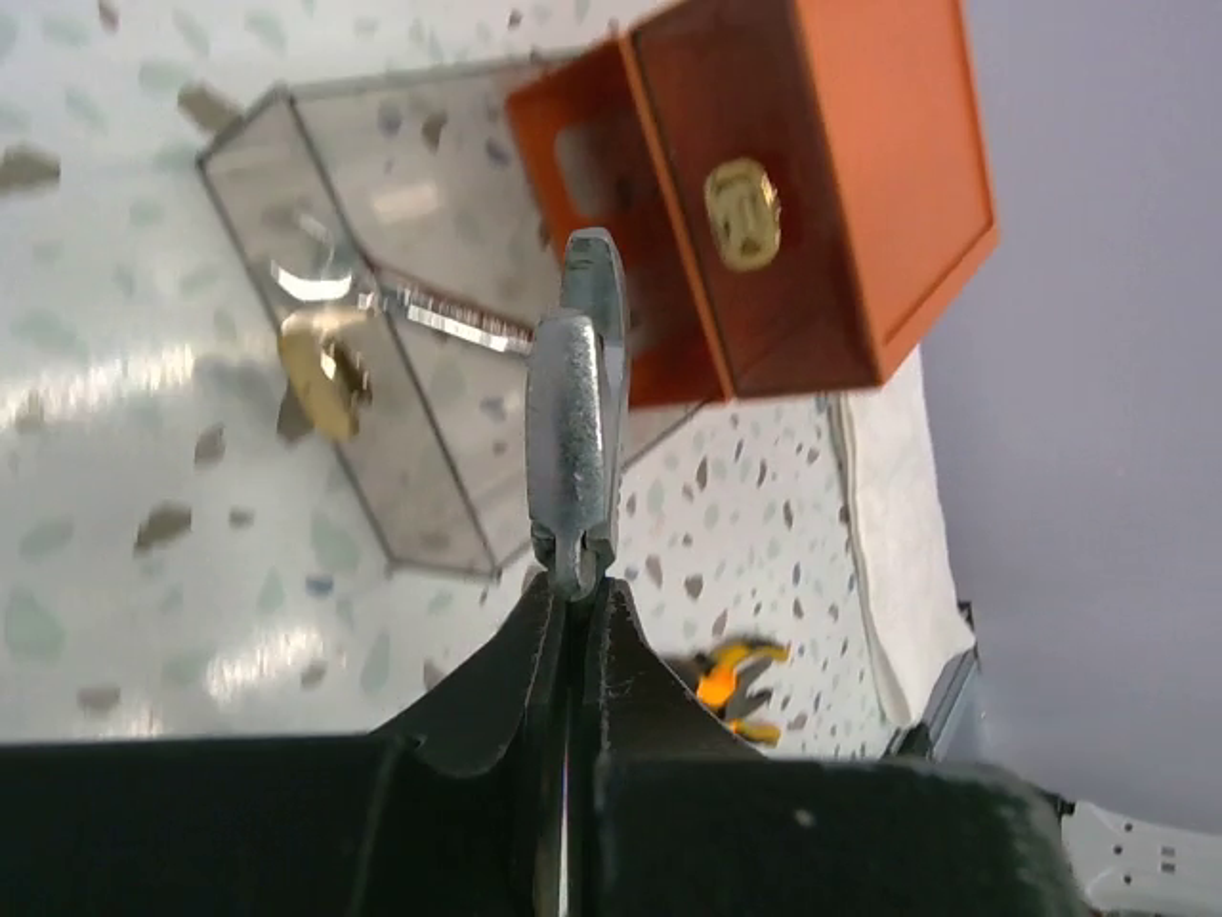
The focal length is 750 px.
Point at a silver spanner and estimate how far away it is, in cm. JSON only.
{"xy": [579, 358], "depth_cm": 11.0}
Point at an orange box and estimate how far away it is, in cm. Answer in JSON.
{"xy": [774, 153], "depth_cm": 28.3}
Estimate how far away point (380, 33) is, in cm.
29.8
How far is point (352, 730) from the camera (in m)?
0.28
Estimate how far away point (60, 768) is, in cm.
3.2
